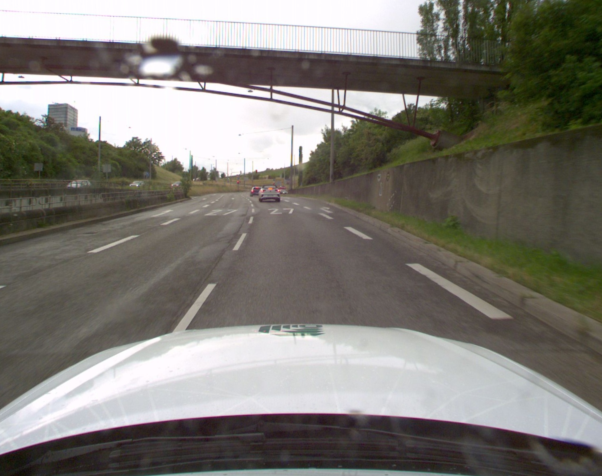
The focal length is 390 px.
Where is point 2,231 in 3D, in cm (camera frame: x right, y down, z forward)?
(-870, -19, 1109)

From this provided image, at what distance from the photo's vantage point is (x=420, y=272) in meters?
6.60

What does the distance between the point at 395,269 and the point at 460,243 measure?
210 centimetres

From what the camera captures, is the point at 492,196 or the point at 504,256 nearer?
the point at 504,256

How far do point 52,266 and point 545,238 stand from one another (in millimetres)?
8890

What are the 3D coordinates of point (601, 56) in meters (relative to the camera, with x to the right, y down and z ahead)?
(6.37, -3.80, 8.07)

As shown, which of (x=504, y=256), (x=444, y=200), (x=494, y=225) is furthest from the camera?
(x=444, y=200)

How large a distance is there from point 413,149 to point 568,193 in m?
18.1

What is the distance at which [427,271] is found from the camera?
6.76 m

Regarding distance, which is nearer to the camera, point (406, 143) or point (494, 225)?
point (494, 225)

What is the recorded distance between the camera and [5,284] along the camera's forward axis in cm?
611

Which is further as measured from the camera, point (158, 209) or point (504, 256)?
point (158, 209)

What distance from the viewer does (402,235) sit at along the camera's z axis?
10.3 m

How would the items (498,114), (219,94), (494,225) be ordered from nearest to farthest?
1. (494,225)
2. (498,114)
3. (219,94)

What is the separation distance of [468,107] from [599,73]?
14856mm

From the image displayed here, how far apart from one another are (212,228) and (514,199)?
354 inches

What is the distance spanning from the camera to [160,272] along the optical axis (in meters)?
6.80

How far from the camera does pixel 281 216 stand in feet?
57.6

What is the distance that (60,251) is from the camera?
914cm

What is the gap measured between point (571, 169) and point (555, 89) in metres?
3.78

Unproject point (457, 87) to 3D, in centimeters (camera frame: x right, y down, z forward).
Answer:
(789, -750, 1917)

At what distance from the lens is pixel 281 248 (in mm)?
9194

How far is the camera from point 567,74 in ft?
24.9
